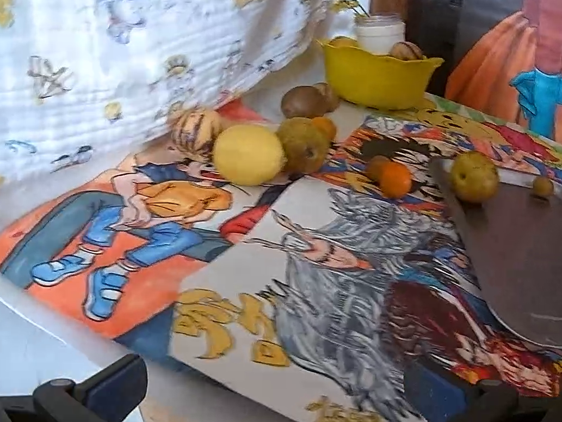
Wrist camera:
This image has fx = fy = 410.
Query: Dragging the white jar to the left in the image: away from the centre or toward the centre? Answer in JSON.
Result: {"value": "toward the centre"}
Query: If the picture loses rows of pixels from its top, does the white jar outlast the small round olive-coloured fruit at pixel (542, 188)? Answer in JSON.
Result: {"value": "no"}
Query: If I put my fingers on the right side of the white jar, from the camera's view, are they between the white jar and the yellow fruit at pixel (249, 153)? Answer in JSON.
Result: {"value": "no"}
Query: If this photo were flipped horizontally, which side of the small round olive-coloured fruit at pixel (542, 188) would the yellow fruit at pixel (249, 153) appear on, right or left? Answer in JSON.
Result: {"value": "right"}
